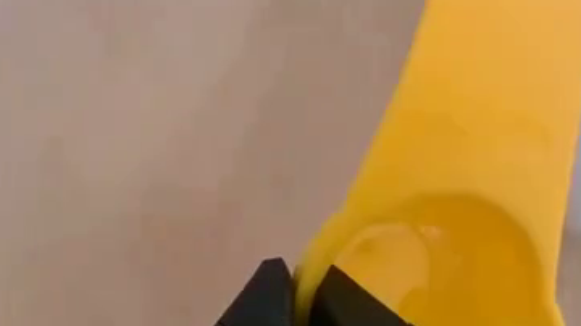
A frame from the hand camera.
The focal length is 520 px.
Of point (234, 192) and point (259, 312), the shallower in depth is point (259, 312).
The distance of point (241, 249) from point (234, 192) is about 2.1 cm.
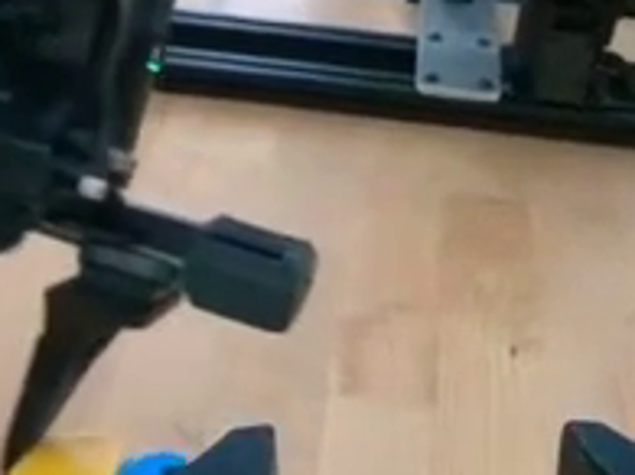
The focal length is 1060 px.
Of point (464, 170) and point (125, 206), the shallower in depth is point (125, 206).
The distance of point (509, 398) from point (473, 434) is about 2.8 cm.
